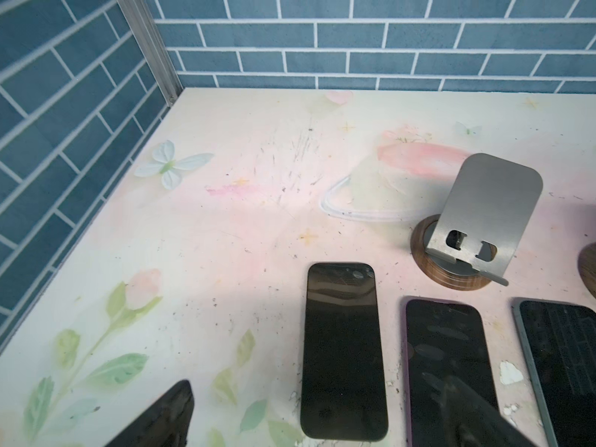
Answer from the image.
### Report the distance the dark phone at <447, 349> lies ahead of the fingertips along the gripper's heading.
10.2 centimeters ahead.

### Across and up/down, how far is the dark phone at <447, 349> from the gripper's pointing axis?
Go 12.4 centimeters right and 9.6 centimeters down.

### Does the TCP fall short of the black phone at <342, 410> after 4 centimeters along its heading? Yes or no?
Yes.

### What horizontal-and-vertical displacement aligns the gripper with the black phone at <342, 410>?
Shift it 2.5 centimeters right and 12.4 centimeters down.

